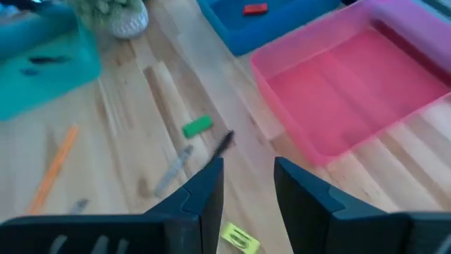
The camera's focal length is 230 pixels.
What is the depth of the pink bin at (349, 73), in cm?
34.6
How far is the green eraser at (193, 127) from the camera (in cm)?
37.6
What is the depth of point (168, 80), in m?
0.42
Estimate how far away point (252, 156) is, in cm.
33.7
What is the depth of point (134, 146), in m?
0.37
